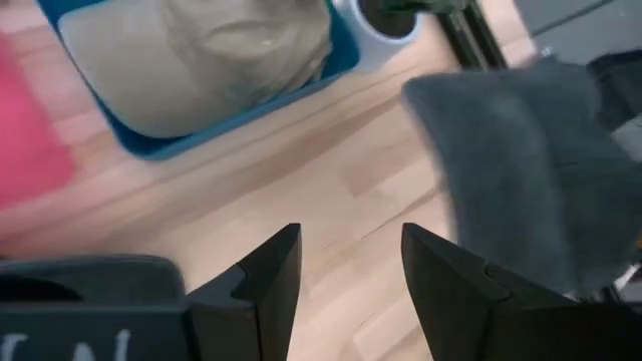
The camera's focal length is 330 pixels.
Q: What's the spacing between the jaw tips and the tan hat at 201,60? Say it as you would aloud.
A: Twenty-six centimetres.
